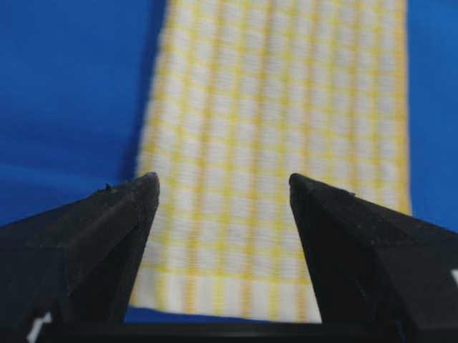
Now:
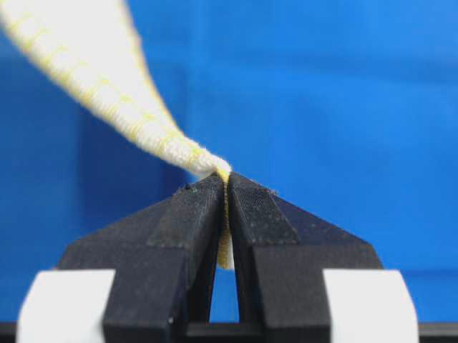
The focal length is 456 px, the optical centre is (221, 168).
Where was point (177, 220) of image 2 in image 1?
on the gripper
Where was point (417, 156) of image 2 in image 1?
out of view
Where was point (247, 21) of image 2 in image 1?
out of view
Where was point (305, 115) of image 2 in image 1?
[420, 46]
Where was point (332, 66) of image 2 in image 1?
out of view
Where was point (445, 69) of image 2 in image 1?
out of view
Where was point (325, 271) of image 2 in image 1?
on the gripper
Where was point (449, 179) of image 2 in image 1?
out of view
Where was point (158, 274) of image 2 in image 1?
on the gripper
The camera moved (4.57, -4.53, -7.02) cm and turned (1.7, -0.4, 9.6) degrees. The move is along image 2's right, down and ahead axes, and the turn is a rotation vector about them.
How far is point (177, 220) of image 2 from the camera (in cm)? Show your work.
Same point in image 1: it moves with the camera, so can't triangulate
Estimated depth ~ 10.8 cm
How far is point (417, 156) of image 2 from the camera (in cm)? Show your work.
Same point in image 1: out of view, so can't triangulate
Estimated depth ~ 35.1 cm
